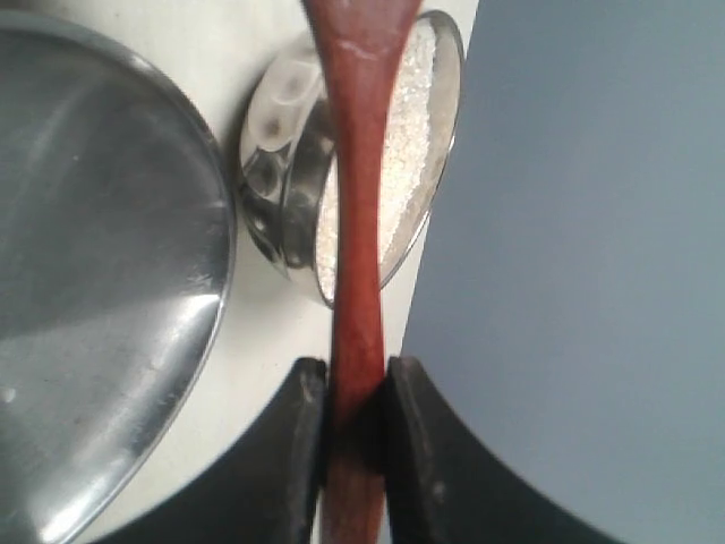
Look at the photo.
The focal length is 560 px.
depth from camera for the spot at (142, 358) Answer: 235 millimetres
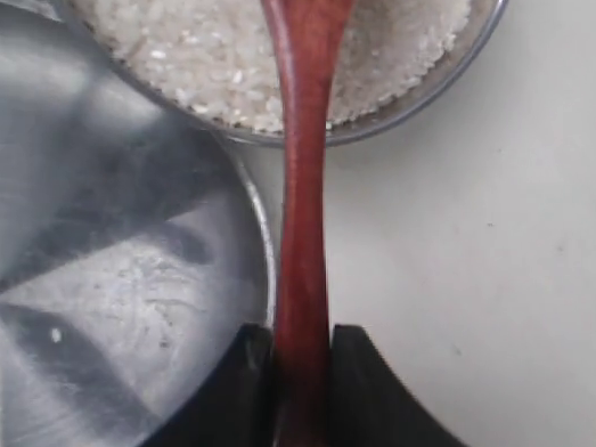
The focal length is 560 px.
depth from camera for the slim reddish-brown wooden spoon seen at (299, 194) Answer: 101 millimetres
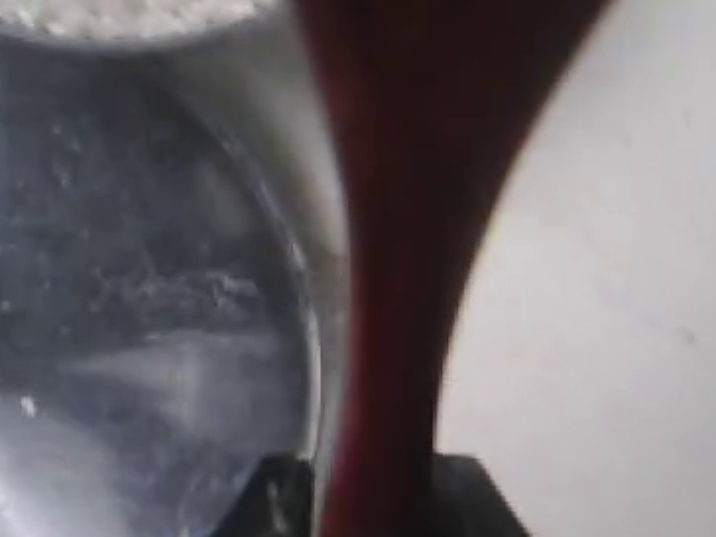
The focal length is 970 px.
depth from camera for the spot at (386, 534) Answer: 105 millimetres
